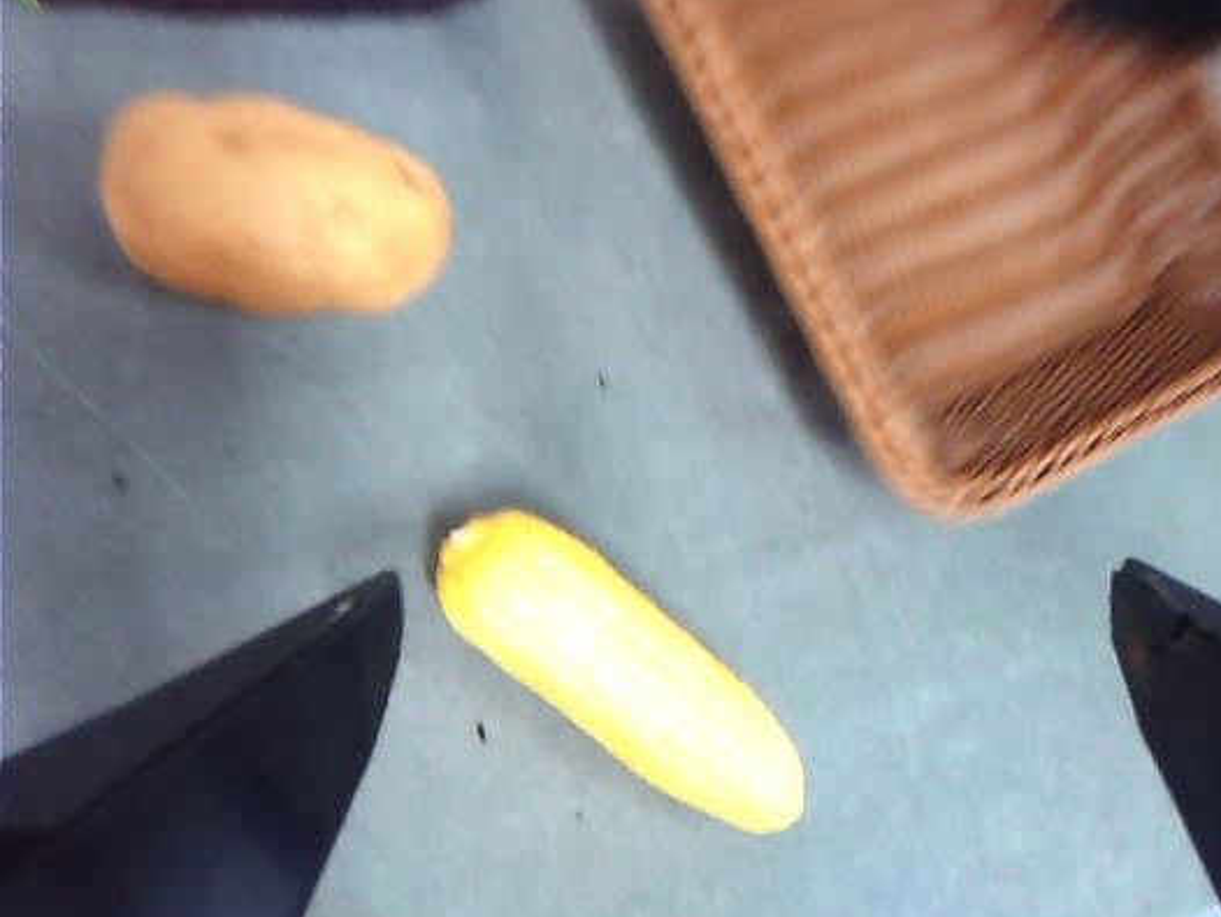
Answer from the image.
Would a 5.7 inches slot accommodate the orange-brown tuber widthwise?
yes
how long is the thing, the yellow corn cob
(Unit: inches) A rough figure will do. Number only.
6
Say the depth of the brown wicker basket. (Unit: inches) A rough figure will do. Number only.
19
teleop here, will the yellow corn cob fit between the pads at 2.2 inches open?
yes
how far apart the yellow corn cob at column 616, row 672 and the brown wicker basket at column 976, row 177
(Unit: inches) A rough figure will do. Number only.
11
